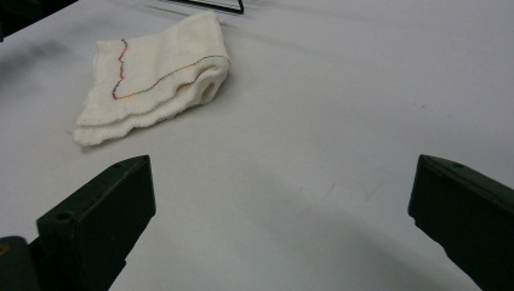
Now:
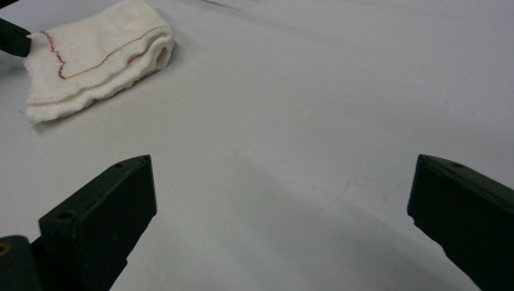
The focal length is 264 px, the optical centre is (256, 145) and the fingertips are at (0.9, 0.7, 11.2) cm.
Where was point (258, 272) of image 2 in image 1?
[249, 269]
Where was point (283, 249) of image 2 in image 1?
[271, 247]
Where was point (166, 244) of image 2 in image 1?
[165, 245]
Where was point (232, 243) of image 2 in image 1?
[225, 242]
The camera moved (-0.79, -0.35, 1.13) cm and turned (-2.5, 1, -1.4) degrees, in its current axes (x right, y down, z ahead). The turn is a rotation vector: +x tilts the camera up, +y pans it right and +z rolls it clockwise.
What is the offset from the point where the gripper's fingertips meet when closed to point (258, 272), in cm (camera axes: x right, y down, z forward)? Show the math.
Match in image 1: (249, 269)
Lens distortion: small
Without the rotation = (249, 269) rotated by (2.5, -1, 1.4) degrees = (242, 255)
Parallax in y = 255 - 272 = -17 px
Pixels from centre = 255 - 145 = 110 px
Depth = (focal length * move down - pixels from centre * move ahead) / parallax = (264 * (-0.35) - 110 * 1.13) / (-17) = (-92.4 - 124.3) / (-17) = -216.7 / (-17) = 12.7 cm
Right of the camera = (x - centre x) * depth / focal length = (258 - 256) * 12.7 / 264 = 0.1 cm
Down from the camera = (y - centre y) * depth / focal length = (272 - 145) * 12.7 / 264 = 6.1 cm
Offset = (right, down, depth) - fingertips = (0.1, 6.1, 12.7) - (0.9, 0.7, 11.2) = (-0.8, 5.4, 1.5) cm
Would the fingertips close on that exact spot? no
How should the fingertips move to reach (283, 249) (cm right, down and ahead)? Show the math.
Match in image 1: (271, 247)
Lens distortion: small
Without the rotation = (271, 247) rotated by (2.5, -1, 1.4) degrees = (264, 234)
Parallax in x = 264 - 283 = -19 px
Pixels from centre = 264 - 256 = 8 px
Depth = (focal length * move right - pixels from centre * move ahead) / parallax = (264 * (-0.79) - 8 * 1.13) / (-19) = (-208.56 - 9.04) / (-19) = -217.6 / (-19) = 11.5 cm
Right of the camera = (x - centre x) * depth / focal length = (283 - 256) * 11.5 / 264 = 1.2 cm
Down from the camera = (y - centre y) * depth / focal length = (249 - 145) * 11.5 / 264 = 4.5 cm
Offset = (right, down, depth) - fingertips = (1.2, 4.5, 11.5) - (0.9, 0.7, 11.2) = (0.3, 3.8, 0.3) cm
Would the fingertips close on that exact spot? no
